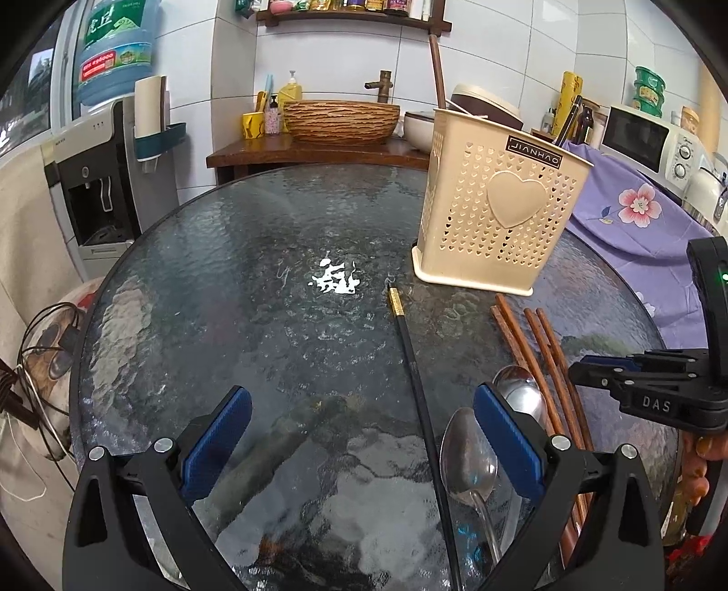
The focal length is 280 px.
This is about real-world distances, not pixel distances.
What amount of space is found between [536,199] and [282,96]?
1.086 m

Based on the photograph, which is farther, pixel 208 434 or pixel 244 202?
pixel 244 202

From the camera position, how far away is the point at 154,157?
0.497m

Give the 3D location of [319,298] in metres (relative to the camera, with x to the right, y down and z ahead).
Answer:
(-0.037, -0.006, 0.233)

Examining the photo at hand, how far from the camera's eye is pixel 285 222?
0.330 metres

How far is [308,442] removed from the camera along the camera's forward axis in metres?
0.143

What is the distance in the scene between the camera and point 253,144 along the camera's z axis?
0.757 m

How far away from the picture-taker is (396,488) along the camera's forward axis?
5.01 inches

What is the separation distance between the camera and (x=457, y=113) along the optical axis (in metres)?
0.153

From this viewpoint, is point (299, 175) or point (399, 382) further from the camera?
point (299, 175)

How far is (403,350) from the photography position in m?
0.200

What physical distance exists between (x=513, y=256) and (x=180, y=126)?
2.881ft

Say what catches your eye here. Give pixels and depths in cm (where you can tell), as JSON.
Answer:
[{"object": "woven basin", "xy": [341, 121], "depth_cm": 65.5}, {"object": "water dispenser", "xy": [91, 182]}, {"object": "microwave", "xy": [651, 141]}, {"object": "cream perforated utensil holder", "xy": [496, 214], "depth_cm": 20.4}, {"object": "gold band", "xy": [396, 303]}, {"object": "round glass table", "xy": [255, 300]}]

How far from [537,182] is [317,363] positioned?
22.2 centimetres

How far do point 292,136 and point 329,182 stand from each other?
47.9 centimetres

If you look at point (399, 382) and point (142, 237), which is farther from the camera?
point (142, 237)

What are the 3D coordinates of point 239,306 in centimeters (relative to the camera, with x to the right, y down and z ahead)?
(-10.4, 0.0, 21.8)

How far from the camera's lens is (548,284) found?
28.8 cm
